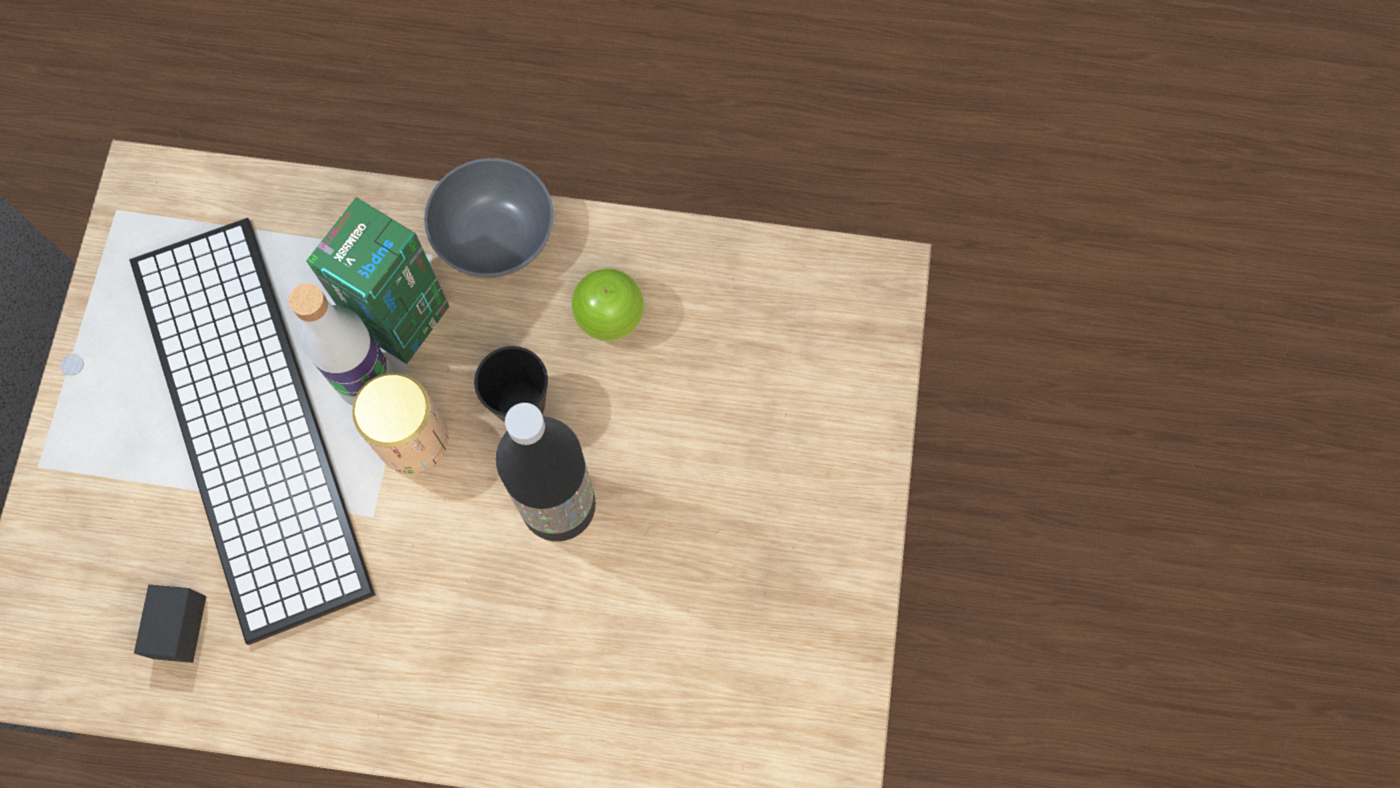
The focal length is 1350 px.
Determine the distance from the keyboard seen at column 250, row 432 to the point at column 773, row 445.
A) 78 centimeters B) 53 centimeters
B)
Determine the distance from the box seen at column 170, row 623 to the cup seen at column 511, row 380.
A) 135 centimeters B) 40 centimeters C) 73 centimeters D) 22 centimeters
B)
Determine the distance from the bottle seen at column 337, row 342 to the point at column 374, row 368.
A) 9 centimeters B) 13 centimeters C) 6 centimeters
A)
Determine the distance from the point at column 743, row 424 to the point at column 366, row 414.
A) 38 centimeters B) 60 centimeters
A)
Determine the distance from the point at column 431, row 453 to the point at column 513, row 590.
A) 5 centimeters B) 3 centimeters C) 16 centimeters D) 9 centimeters
C)
